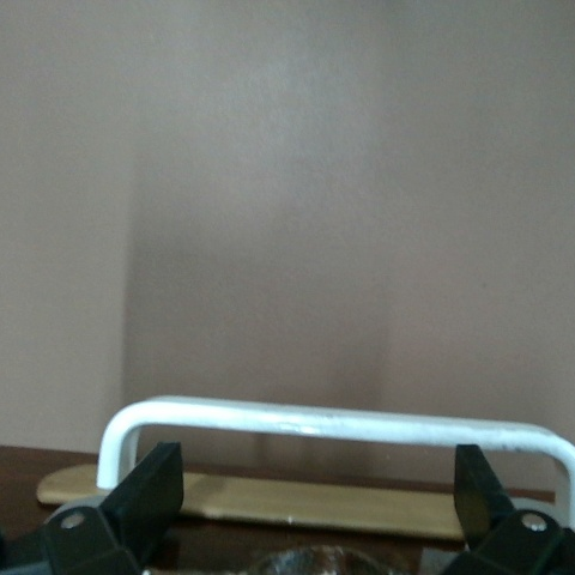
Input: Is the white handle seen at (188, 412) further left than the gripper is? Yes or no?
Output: Yes
